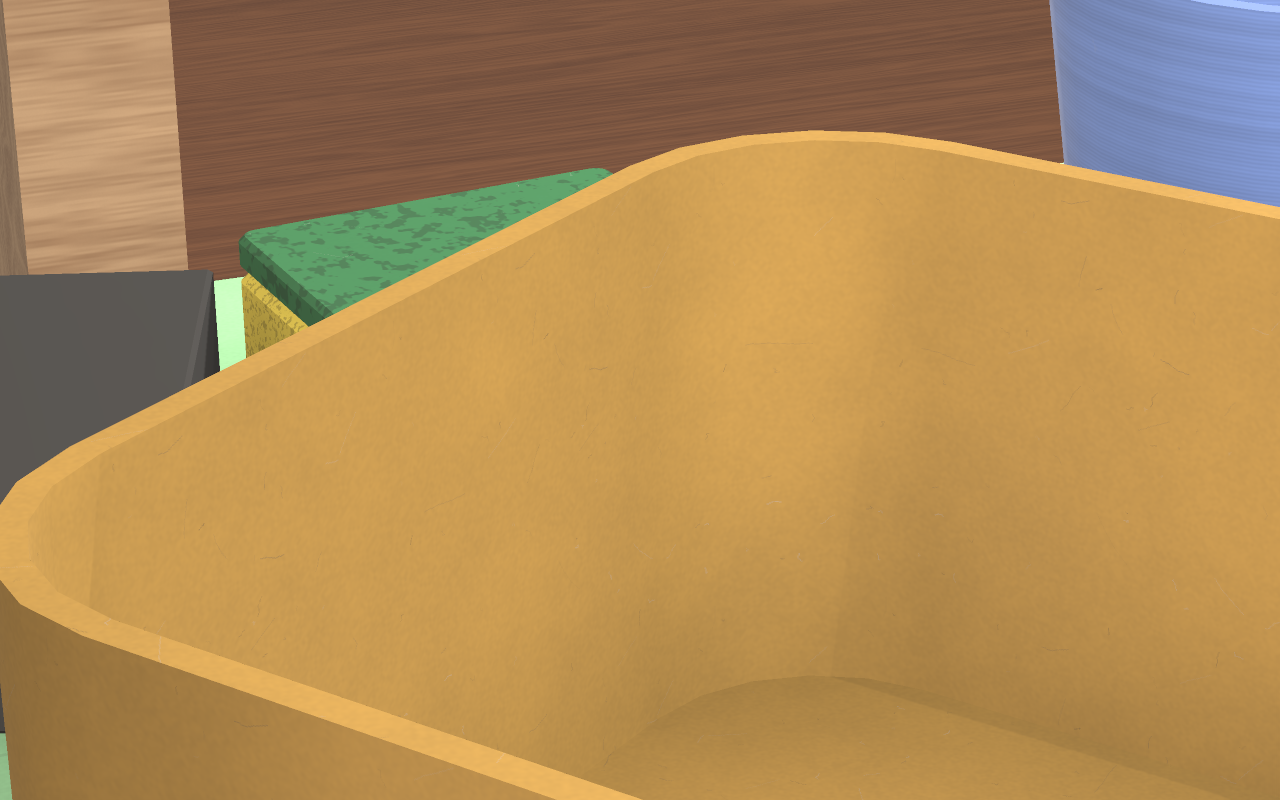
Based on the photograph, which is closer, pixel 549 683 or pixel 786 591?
pixel 549 683

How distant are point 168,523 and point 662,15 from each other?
3.298 meters

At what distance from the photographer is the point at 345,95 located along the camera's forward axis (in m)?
3.356

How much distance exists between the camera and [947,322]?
41.6 cm

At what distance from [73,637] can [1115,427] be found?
162 millimetres

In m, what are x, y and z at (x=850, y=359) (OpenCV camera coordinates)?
(0.028, -0.005, 0.423)

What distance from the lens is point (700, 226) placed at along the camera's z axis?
1.348 ft

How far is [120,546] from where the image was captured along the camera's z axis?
1.088 feet

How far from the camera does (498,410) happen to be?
1.261 feet

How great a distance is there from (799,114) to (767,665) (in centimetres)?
286.3

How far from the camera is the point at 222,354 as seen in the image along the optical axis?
0.560 meters

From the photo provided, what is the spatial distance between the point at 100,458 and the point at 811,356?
0.125 metres

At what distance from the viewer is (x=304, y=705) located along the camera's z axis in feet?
0.910

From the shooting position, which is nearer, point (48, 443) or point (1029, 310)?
point (1029, 310)

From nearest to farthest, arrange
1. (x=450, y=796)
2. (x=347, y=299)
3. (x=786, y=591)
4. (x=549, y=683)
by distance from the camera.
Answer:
(x=450, y=796)
(x=549, y=683)
(x=786, y=591)
(x=347, y=299)

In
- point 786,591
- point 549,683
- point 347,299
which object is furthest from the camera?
point 347,299

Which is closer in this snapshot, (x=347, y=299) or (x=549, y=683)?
(x=549, y=683)

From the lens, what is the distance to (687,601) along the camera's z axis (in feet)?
1.412

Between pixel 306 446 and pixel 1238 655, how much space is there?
12.8 centimetres

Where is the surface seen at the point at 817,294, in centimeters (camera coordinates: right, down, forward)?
(2.3, -1.4, 42.0)

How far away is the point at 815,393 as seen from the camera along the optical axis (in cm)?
42.6

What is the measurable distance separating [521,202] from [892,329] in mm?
130

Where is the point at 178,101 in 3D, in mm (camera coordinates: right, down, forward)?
(-480, -311, 3344)
